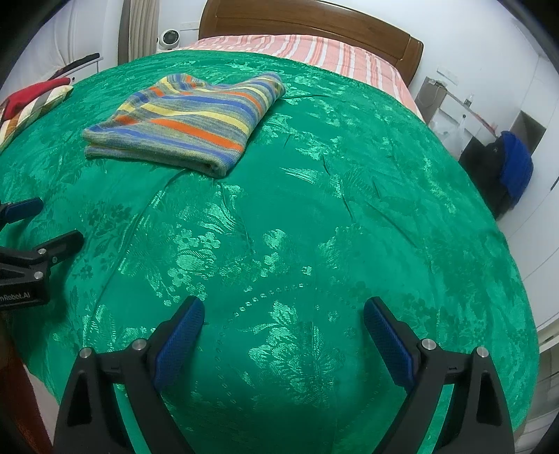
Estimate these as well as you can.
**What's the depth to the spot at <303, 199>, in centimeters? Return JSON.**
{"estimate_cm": 15.8}

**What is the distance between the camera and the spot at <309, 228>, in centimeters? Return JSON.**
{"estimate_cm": 14.4}

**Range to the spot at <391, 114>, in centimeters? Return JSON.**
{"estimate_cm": 40.3}

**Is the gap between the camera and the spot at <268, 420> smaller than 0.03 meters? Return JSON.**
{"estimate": false}

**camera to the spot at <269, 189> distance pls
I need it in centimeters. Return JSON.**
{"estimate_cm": 15.7}

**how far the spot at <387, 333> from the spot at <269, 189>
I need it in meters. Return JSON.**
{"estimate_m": 0.124}

